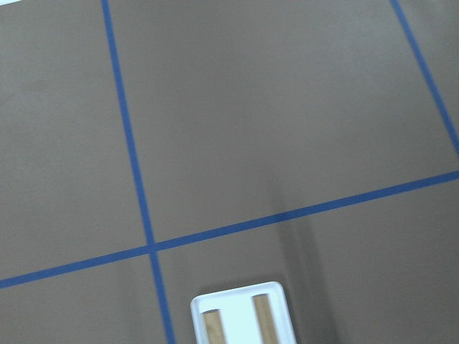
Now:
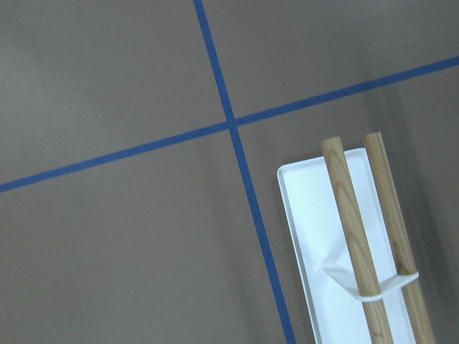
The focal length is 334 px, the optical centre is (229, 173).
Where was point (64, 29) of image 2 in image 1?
[0, 145]
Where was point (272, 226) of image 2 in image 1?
out of view
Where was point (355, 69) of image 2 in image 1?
[271, 200]
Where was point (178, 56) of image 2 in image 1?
[106, 178]
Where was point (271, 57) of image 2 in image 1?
[194, 184]
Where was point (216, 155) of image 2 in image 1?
[134, 280]
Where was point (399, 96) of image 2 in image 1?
[311, 228]
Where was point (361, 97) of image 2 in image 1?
[276, 228]
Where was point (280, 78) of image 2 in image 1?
[201, 205]
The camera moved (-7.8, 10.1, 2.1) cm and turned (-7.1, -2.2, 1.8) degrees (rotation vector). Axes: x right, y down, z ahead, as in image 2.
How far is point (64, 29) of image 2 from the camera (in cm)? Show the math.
Match in image 1: (0, 145)
Lens distortion: small
Corrected for the turn = (0, 145) rotated by (7.1, 2.2, -1.8) degrees = (13, 111)
Shift in y = 111 − 29 = 82 px
Pixels from centre = 111 − 173 = -62 px
Depth = (focal length × move down − pixels from centre × move ahead) ÷ shift = (334 × 10.1 − (-62) × 2.1) ÷ 82 = (3373.4 − (-130.2)) ÷ 82 = 3503.6 ÷ 82 = 42.7 cm
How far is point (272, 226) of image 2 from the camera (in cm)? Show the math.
Match in image 1: out of view, so can't triangulate
Depth ≈ 37.8 cm
